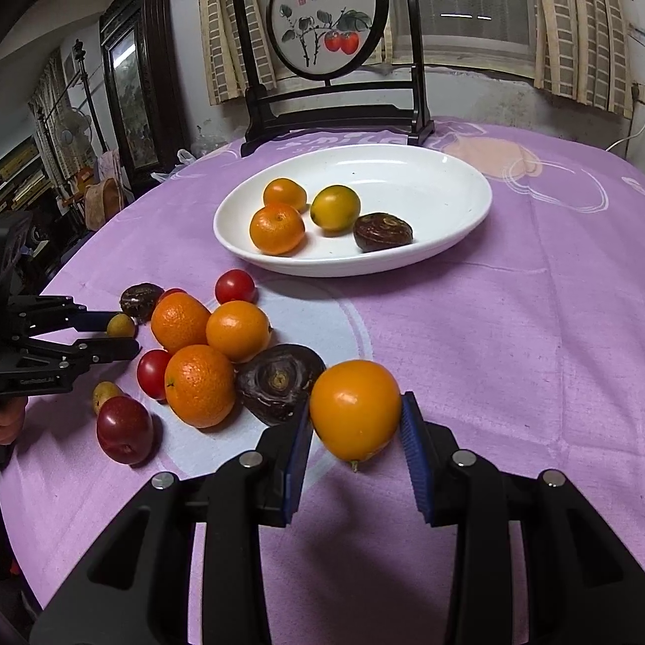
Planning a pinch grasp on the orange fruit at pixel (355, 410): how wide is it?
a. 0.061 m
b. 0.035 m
b
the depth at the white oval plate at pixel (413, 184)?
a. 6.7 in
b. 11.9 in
b
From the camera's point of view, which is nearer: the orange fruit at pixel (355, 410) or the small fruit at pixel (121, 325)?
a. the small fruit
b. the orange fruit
b
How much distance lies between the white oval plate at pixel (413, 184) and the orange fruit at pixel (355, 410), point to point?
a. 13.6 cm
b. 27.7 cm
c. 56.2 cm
b
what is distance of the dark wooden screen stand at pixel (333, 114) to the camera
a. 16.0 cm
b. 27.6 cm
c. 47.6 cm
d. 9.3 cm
c
